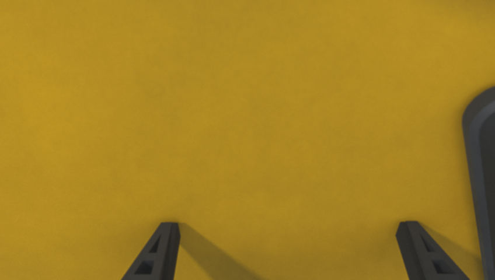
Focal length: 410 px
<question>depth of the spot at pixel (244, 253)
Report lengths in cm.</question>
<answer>15.9cm</answer>
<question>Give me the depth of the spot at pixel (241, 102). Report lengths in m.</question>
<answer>0.112m</answer>
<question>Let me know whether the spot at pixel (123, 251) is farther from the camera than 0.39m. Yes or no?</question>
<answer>no</answer>
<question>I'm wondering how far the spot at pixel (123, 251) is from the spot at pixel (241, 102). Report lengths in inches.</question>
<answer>3.4in</answer>
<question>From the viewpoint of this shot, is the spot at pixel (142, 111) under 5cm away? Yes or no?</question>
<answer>no</answer>
